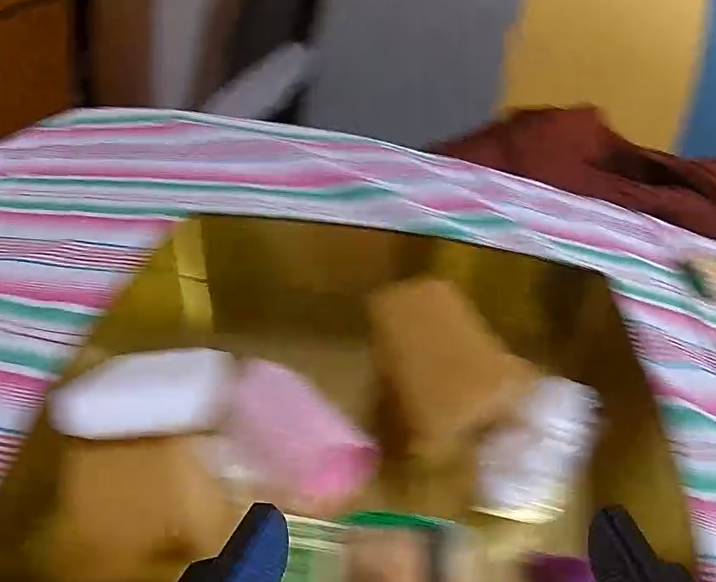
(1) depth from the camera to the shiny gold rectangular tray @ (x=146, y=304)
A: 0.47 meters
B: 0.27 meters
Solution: B
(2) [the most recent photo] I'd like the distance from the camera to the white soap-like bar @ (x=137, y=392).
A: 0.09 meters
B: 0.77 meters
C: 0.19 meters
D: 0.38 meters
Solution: C
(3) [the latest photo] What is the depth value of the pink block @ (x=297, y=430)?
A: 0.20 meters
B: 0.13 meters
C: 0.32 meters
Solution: A
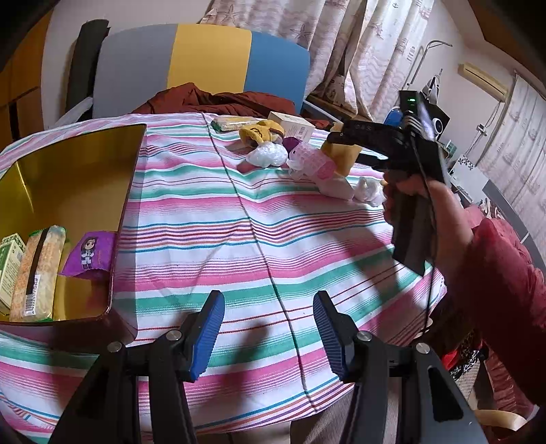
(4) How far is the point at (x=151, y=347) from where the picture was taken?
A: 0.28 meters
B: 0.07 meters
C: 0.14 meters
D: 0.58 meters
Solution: B
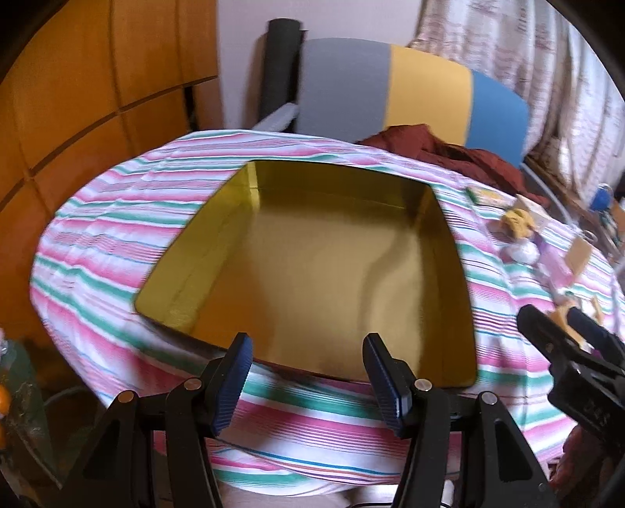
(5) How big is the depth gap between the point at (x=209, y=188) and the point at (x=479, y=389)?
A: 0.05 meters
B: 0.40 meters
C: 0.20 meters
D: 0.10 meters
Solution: C
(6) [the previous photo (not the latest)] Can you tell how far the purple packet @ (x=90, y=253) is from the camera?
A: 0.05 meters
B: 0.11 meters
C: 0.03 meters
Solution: B
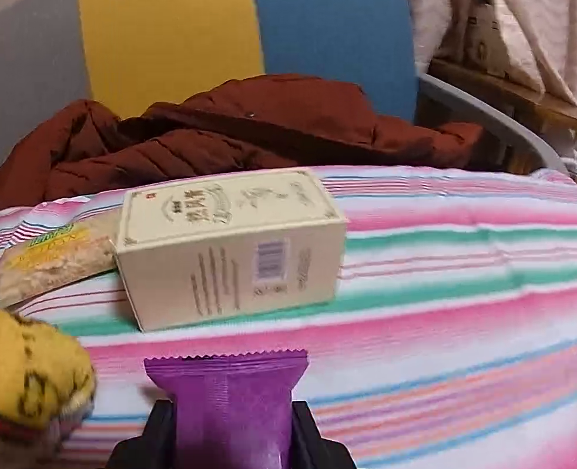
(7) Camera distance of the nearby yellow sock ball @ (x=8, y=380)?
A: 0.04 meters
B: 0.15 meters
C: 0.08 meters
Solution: C
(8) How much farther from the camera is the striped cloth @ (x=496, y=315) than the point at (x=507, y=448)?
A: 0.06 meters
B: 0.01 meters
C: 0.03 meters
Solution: A
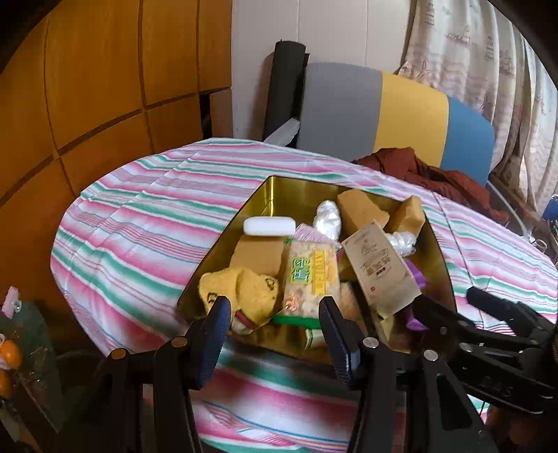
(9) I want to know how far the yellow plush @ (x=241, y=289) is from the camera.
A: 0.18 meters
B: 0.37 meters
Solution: A
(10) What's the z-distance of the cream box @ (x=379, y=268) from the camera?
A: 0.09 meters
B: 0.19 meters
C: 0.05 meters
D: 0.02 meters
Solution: B
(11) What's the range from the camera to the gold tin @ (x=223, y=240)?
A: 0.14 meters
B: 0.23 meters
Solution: B
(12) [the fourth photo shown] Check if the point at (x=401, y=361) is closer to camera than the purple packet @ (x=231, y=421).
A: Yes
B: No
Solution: B
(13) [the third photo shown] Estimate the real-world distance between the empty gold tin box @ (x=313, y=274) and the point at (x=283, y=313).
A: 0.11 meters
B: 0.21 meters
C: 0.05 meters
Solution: C
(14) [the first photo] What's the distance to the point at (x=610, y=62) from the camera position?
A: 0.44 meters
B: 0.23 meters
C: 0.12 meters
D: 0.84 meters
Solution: D
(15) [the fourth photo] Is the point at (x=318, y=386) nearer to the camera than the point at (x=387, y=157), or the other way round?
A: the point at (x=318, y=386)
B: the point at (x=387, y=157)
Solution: A
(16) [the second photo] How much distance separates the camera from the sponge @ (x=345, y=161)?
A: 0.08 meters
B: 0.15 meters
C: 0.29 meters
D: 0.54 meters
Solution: C
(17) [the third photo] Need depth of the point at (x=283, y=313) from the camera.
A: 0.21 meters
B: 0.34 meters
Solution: A
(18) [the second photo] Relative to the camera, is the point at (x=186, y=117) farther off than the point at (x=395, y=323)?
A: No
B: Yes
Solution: B
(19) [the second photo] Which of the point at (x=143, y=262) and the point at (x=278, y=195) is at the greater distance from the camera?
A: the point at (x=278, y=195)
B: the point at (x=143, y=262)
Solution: A
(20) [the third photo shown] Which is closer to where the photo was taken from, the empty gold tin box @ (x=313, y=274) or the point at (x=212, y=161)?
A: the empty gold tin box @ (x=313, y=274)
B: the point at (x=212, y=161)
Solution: A
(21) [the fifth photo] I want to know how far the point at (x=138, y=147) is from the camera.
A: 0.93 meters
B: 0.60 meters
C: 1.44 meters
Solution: B
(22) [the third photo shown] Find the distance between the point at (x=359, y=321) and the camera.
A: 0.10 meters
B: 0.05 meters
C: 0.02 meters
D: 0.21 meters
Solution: D
